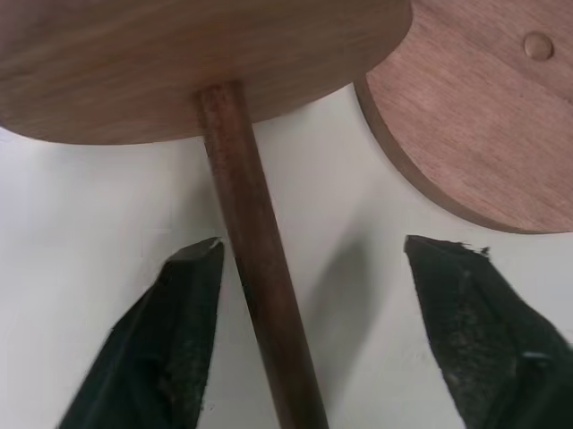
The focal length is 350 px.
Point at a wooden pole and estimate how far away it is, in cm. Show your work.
Position in the image: (256, 269)
Edges: (237, 265), (284, 253)
Span in pixels = sqrt((284 - 237)^2 + (265 - 253)^2) = 49 px
Physical span ≈ 1.2 cm
Depth = focal length * physical span / span in pixels = 350 * 1.2 / 49 = 8.6 cm
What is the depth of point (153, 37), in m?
0.057
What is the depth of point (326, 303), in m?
0.126
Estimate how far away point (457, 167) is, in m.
0.125
